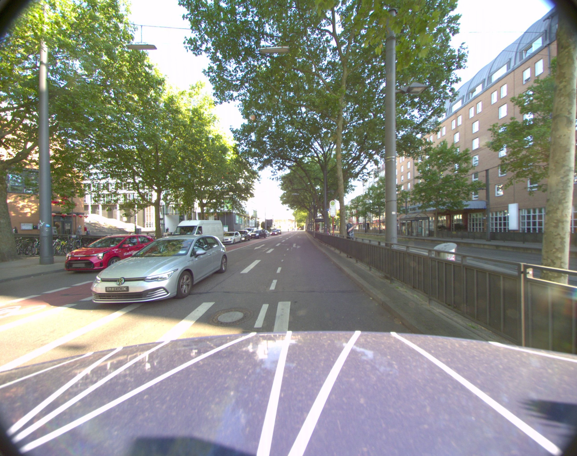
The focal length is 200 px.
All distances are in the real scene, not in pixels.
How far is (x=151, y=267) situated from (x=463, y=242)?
2236cm

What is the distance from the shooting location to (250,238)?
3141 cm

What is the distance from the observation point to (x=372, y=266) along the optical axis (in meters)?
6.01

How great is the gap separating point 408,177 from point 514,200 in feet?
92.3

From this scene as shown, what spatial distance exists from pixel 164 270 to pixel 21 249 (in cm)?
1580

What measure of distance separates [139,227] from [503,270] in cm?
7389

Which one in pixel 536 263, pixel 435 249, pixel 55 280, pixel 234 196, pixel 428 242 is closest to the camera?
pixel 55 280

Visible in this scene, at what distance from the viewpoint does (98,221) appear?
53.9 meters

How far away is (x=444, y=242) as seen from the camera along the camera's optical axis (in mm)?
18751

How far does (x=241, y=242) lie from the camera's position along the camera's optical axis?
2635 centimetres

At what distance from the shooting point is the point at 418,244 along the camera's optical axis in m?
19.7

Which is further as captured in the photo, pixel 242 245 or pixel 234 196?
pixel 234 196

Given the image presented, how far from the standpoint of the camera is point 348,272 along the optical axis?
6838mm

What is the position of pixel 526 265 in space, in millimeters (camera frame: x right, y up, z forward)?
(10254, -1508, 8766)

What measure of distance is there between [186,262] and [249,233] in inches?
1031

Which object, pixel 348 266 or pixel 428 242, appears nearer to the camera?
pixel 348 266

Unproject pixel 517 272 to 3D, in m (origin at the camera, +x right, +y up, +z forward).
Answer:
(8.53, -1.57, 7.58)

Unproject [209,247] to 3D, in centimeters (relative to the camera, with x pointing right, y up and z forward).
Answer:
(-260, -56, 655)

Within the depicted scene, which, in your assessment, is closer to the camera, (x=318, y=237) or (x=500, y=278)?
(x=500, y=278)

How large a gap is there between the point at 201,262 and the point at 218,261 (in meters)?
1.04

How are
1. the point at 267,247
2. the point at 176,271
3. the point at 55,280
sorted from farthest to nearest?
the point at 267,247 > the point at 55,280 > the point at 176,271

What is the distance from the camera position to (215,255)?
6770 mm

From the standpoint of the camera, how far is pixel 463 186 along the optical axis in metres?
22.0
